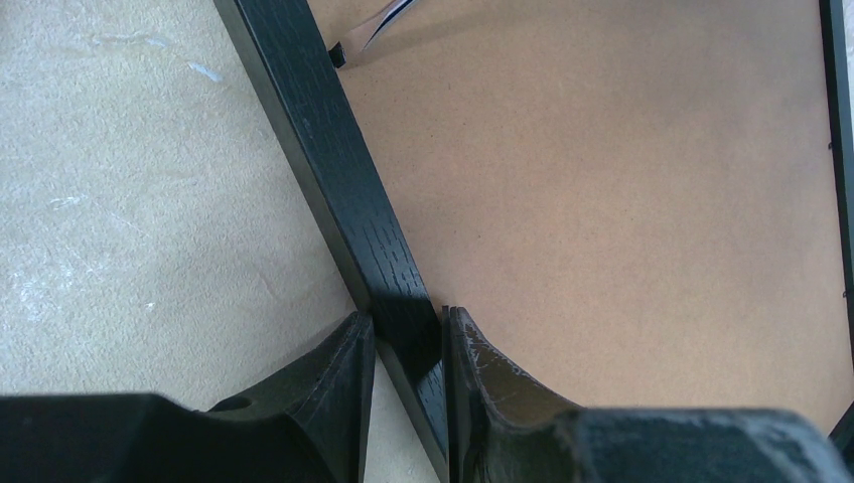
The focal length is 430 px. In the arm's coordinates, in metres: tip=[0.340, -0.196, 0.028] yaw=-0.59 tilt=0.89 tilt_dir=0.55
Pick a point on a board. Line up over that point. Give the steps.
Board: pixel (603, 201)
Where the gripper would land: (410, 318)
Offset right in the picture ≈ 0.094 m
Offset up in the picture ≈ 0.043 m
Picture right, in the arm's axes = (cos(yaw), sin(yaw)) = (cos(-0.59), sin(-0.59)) = (0.831, -0.556)
Picture up, in the arm's axes = (-sin(yaw), cos(yaw)) = (0.556, 0.831)
Move = offset right · picture right + offset up · picture up = 0.094 · (0.831, -0.556) + 0.043 · (0.556, 0.831) = (0.102, -0.017) m
Goal = tip + move = (0.340, -0.196) + (0.102, -0.017) = (0.442, -0.213) m
Distance to move = √(0.102² + (-0.017)²) = 0.103 m
Lined up before moving (within 0.02 m)? 0.103 ≥ 0.02, so no
